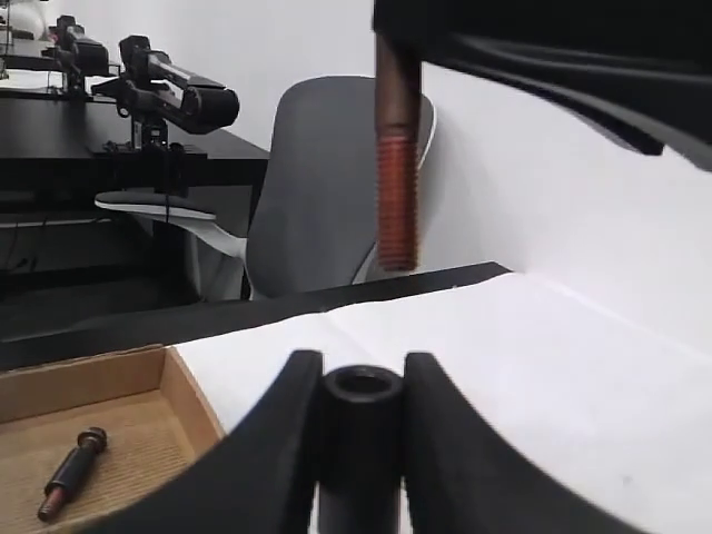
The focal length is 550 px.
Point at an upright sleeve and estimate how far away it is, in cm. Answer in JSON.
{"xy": [362, 446], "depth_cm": 9.8}
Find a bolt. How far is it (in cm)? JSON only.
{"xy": [397, 167], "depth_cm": 11.0}
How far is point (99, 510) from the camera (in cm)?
35.0
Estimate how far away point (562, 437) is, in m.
0.491
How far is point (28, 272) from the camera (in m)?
1.931
